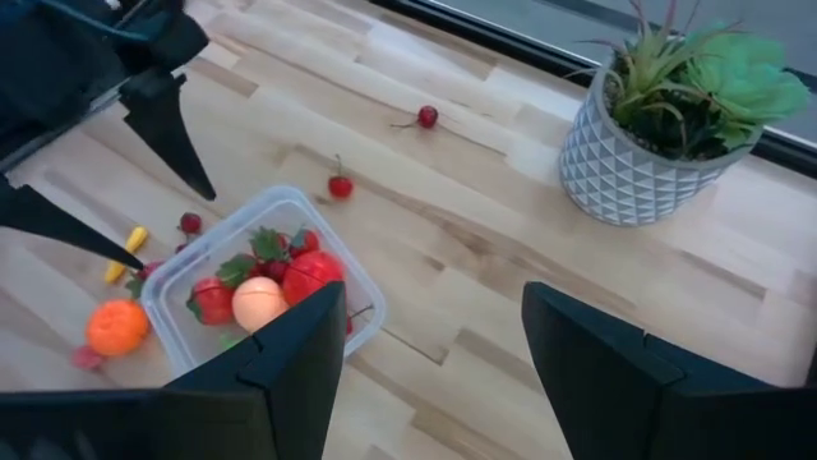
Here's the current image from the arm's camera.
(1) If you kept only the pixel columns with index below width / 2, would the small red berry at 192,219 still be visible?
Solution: yes
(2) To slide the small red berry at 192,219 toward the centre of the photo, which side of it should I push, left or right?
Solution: left
